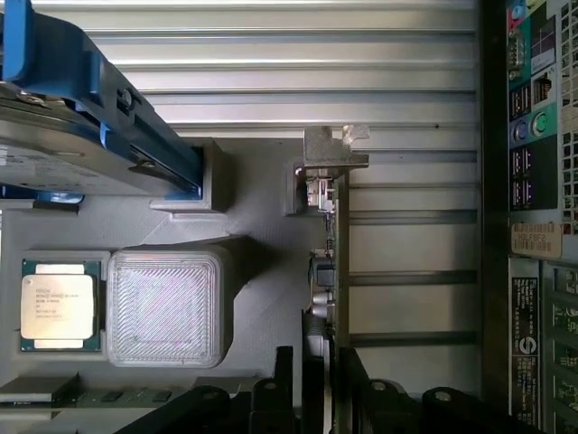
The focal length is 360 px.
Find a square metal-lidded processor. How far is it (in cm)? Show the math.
Location: (57, 302)
Edges: (21, 307), (94, 307)
Size in pixels = 94 − 21 = 73 px
Real size ≈ 4.3 cm
Depth = focal length × real size ÷ size in pixels = 360 × 4.3 ÷ 73 = 21.2 cm
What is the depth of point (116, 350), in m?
0.083
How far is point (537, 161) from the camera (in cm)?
18.8
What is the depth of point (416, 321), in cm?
23.0
